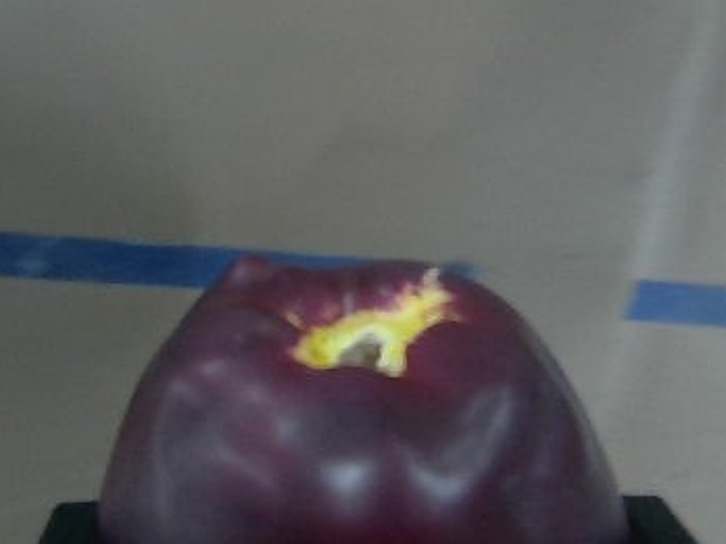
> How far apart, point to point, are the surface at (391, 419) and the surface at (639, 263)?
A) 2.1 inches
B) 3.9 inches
B
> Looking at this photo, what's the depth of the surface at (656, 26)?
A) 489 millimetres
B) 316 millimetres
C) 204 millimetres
C
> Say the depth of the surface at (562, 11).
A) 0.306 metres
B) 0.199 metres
B
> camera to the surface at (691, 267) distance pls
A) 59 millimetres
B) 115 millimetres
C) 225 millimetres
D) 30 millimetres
C
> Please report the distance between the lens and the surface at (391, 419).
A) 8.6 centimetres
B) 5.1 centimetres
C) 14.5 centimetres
C
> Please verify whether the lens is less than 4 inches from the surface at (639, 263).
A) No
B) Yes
A
